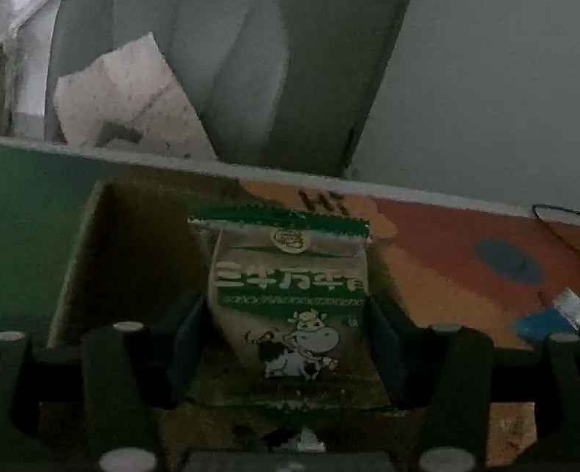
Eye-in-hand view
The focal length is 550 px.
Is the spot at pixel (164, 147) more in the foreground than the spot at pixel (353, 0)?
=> Yes
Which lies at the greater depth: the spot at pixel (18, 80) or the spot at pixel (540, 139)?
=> The spot at pixel (18, 80)
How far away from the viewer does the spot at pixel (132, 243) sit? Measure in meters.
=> 0.29m
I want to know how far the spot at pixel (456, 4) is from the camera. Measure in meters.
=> 1.63m
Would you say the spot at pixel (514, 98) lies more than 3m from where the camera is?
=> No
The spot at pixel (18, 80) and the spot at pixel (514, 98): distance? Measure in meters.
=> 1.59m
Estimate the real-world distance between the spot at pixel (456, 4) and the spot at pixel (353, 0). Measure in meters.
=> 0.42m
